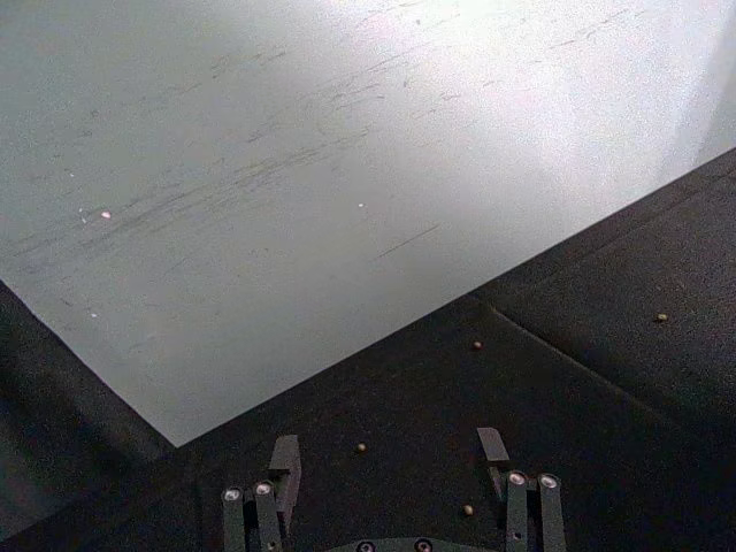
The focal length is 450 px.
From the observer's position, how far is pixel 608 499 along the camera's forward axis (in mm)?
243

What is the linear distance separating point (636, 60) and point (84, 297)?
96.4 centimetres

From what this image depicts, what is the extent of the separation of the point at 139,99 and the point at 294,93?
19.7 cm

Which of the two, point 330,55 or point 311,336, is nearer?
point 330,55

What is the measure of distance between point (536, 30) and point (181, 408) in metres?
0.822

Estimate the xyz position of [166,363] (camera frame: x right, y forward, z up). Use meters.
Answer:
(-0.309, 0.684, -0.144)

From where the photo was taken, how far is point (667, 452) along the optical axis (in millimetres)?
255

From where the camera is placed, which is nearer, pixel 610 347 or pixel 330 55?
pixel 610 347

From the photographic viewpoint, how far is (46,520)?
38.7 cm

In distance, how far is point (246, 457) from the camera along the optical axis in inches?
14.26

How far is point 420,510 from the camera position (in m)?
0.270

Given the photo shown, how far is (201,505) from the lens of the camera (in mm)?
334

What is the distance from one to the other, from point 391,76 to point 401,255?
27.7 centimetres

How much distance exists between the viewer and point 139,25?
544mm

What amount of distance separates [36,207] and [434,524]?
0.596 m

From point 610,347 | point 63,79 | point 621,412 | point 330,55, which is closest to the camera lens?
point 621,412

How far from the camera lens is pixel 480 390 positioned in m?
0.335

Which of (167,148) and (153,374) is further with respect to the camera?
(153,374)

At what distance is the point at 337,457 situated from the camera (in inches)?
12.91

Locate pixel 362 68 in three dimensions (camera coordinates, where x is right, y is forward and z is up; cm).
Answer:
(-1.0, 64.1, 28.5)

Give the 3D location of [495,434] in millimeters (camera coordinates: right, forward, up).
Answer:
(49, 176, -64)

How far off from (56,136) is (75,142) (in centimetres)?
2.0

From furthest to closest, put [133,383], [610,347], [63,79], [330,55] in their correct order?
[133,383] → [330,55] → [63,79] → [610,347]
